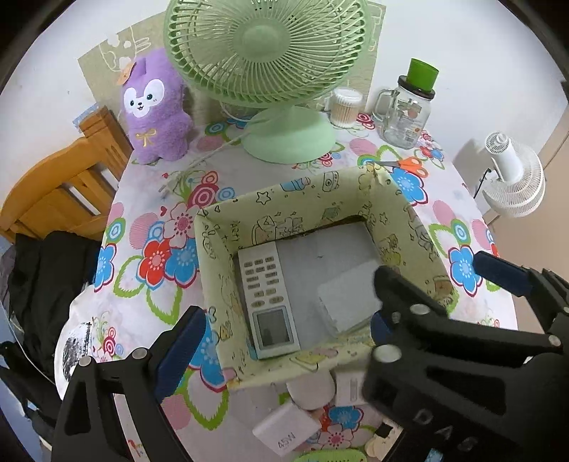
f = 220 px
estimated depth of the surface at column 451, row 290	14.6 centimeters.
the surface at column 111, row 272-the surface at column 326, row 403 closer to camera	The surface at column 326, row 403.
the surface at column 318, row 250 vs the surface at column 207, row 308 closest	The surface at column 207, row 308.
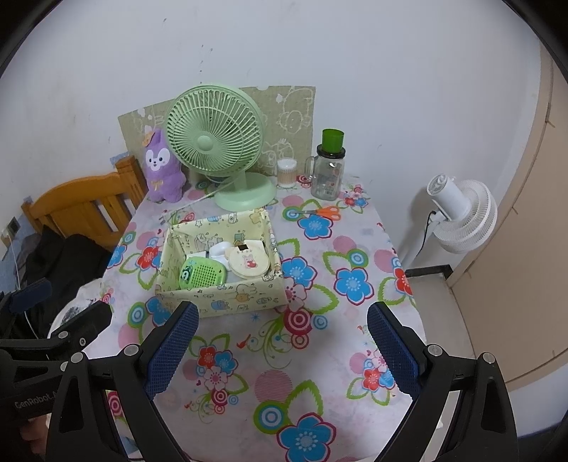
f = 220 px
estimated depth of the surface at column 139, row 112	46.2 centimeters.
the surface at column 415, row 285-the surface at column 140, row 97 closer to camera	The surface at column 140, row 97.
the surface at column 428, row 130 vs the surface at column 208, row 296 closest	The surface at column 208, row 296.
